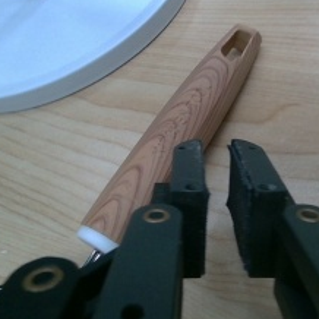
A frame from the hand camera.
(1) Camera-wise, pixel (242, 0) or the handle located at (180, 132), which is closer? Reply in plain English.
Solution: Looking at pixel (242, 0) and the handle located at (180, 132), the camera sits closer to the handle located at (180, 132).
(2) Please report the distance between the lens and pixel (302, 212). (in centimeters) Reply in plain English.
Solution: Pixel (302, 212) has a depth from the camera of 7.0 centimeters.
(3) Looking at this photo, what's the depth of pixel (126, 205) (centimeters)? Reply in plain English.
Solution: In this image, the depth of pixel (126, 205) is roughly 10.4 centimeters.
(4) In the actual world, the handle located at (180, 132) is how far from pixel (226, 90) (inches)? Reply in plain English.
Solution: Measured point to point, the handle located at (180, 132) and pixel (226, 90) are 1.5 inches apart.
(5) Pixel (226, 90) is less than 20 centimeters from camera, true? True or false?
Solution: true
